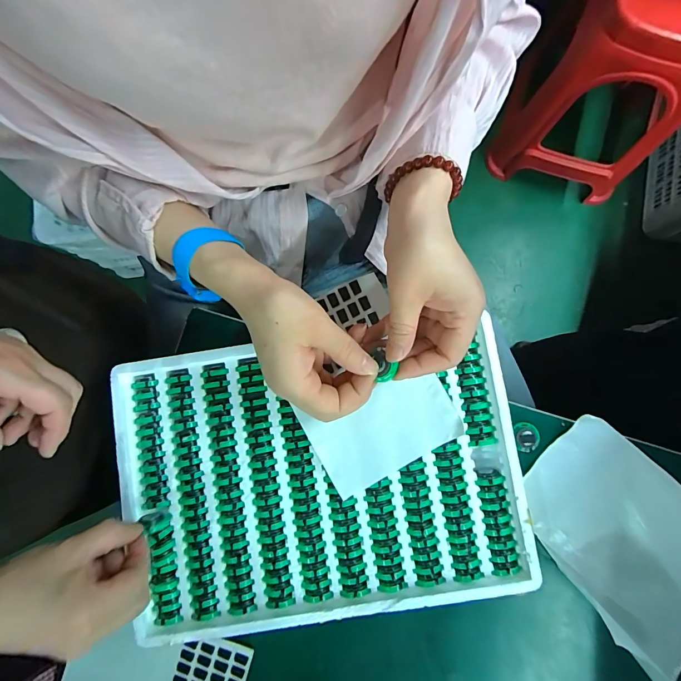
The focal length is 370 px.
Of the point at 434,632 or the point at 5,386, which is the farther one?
the point at 434,632

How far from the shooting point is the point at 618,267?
1217 millimetres

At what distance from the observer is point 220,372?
35.1cm

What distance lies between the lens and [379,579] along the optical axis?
13.05 inches

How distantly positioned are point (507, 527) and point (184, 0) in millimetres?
428

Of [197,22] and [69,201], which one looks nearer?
[197,22]

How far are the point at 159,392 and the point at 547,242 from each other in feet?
4.256

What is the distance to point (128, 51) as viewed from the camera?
0.184 m

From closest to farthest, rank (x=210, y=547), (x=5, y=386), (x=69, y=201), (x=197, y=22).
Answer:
(x=197, y=22) < (x=5, y=386) < (x=69, y=201) < (x=210, y=547)

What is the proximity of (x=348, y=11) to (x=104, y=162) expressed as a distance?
0.195 metres

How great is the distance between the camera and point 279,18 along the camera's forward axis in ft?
0.595

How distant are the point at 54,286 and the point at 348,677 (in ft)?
1.662

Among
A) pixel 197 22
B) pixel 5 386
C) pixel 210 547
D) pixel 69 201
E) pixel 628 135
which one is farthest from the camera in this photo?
pixel 628 135

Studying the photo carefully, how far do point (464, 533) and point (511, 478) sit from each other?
0.065 m

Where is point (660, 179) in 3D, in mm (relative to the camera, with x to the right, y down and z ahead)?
(975, -489, 1126)

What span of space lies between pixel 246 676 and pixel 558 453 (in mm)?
373

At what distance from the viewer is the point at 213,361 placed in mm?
354

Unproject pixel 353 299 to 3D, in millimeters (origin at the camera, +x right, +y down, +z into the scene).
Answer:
(12, -39, 345)

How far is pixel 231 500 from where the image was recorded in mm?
341

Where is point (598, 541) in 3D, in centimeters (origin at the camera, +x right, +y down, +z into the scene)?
(24.9, 19.3, 35.7)

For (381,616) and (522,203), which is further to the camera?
(522,203)

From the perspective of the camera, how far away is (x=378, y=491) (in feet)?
1.113

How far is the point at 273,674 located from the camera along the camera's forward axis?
1.168 ft
